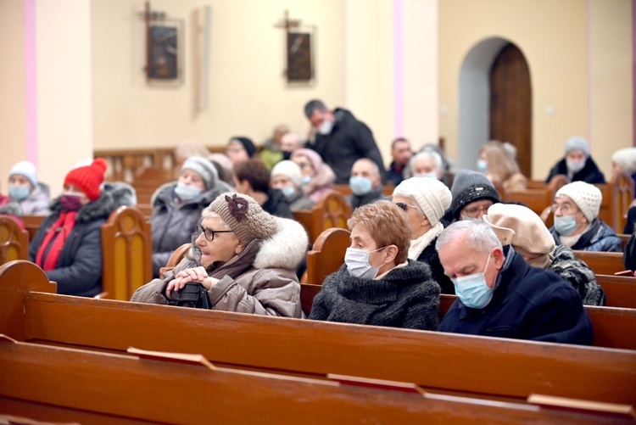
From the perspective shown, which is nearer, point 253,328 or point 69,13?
point 253,328

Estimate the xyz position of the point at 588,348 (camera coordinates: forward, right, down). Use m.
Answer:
(4.65, 0.74, 0.37)

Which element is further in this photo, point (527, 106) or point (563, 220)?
point (527, 106)

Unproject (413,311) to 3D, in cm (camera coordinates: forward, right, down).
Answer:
(611, 34, 36)

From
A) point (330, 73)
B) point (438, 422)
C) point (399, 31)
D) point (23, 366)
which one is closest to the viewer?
point (438, 422)

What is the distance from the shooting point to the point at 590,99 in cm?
2348

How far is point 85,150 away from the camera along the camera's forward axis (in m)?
15.3

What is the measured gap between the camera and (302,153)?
15.4m

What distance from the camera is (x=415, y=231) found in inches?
310

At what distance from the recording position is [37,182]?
14.1m

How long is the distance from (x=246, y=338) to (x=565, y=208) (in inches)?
158

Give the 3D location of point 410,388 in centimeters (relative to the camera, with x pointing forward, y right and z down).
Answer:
(435, 24, 45)

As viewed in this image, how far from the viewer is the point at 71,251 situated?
10.1 meters

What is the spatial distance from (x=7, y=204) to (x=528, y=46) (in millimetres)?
14410

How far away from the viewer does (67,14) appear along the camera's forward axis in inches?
590

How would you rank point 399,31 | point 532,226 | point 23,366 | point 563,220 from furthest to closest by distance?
point 399,31 > point 563,220 > point 532,226 > point 23,366

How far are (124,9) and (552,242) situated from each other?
16.1 m

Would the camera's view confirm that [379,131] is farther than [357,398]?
Yes

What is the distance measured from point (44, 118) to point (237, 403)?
34.1 feet

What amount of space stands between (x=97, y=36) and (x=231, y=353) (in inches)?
651

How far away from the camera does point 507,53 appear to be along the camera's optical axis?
27221 millimetres

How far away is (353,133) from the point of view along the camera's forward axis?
17.6 metres

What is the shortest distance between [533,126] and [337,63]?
3340 millimetres
